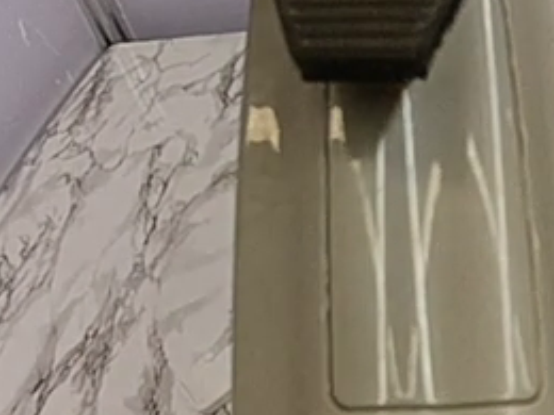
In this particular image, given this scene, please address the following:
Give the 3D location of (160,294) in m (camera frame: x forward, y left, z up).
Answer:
(0.539, 0.088, -0.065)

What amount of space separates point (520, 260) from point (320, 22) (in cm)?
3.5

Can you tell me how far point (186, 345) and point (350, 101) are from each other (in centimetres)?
43.1

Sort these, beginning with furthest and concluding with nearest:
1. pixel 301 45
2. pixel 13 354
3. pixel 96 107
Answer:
pixel 96 107 > pixel 13 354 > pixel 301 45

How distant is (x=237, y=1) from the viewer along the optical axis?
2.594 ft

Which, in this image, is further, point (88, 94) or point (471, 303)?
point (88, 94)

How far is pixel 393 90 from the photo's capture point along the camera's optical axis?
0.281ft

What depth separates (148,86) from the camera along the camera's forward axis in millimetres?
754

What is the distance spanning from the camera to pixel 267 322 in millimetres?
85

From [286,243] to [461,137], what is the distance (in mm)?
24

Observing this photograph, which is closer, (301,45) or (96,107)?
(301,45)

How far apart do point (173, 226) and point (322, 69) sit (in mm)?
519

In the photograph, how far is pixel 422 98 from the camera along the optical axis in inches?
3.35

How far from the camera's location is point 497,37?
0.290ft

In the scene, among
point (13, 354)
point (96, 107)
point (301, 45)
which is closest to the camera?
point (301, 45)

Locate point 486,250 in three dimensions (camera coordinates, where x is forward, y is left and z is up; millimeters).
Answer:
(79, -24, -5)

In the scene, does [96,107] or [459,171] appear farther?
[96,107]

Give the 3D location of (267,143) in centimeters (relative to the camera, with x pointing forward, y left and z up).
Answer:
(9.1, 0.1, 0.8)

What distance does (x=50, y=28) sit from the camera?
2.631ft

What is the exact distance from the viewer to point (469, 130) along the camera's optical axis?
0.275ft

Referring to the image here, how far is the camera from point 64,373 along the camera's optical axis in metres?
0.52

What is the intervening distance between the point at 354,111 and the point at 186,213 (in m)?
0.51

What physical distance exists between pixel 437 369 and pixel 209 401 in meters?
0.40
